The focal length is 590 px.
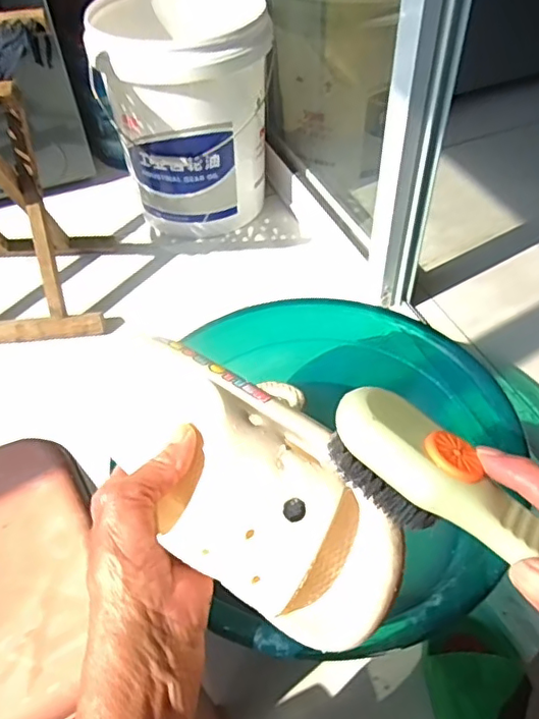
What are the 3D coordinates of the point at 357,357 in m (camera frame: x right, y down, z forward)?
(0.122, -0.002, 0.826)

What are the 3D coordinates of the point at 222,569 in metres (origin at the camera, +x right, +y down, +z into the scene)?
(-0.021, 0.096, 0.265)

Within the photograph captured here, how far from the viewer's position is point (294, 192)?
1.219m

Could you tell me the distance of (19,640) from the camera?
1.333ft

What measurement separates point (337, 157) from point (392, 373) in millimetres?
592

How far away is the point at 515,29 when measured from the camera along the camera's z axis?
7.003 ft

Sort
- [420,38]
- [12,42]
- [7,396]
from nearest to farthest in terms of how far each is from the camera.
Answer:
[420,38], [12,42], [7,396]

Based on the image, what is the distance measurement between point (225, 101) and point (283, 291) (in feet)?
1.101

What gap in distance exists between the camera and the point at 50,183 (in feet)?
4.162

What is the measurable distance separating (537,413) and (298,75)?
750 millimetres

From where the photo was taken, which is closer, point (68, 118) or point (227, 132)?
point (227, 132)

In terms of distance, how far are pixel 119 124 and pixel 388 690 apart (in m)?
0.985

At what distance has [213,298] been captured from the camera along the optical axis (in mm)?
1086

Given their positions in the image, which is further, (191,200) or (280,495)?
(191,200)

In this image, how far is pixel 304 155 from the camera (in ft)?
4.116

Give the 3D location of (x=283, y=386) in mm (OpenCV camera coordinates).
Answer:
(20, 38, 823)

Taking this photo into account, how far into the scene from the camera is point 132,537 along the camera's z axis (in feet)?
0.892

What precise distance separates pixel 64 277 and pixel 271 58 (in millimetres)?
591

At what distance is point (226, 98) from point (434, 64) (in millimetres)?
411

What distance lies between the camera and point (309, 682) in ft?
2.128

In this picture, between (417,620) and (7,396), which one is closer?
(417,620)

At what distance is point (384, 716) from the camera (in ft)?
2.045

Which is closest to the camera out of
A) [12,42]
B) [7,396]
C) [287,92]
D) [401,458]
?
[401,458]
